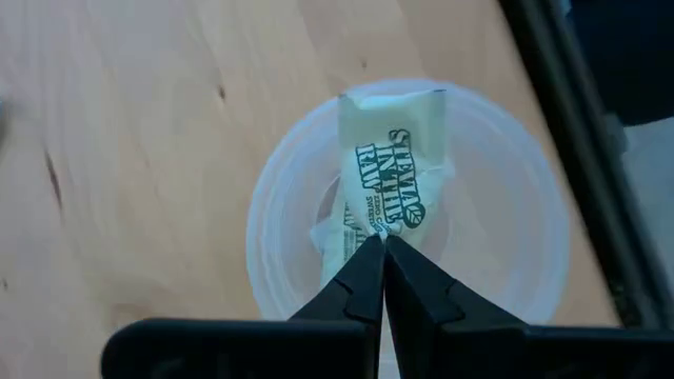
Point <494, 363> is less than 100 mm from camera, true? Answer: yep
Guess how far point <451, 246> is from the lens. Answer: 171 mm
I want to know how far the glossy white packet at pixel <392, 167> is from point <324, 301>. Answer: 63 mm
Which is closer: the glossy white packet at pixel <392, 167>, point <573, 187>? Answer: the glossy white packet at pixel <392, 167>
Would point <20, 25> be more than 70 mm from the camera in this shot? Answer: yep
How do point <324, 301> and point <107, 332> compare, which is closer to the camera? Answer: point <324, 301>
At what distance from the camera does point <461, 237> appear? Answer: 171 mm
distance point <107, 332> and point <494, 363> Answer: 184 mm
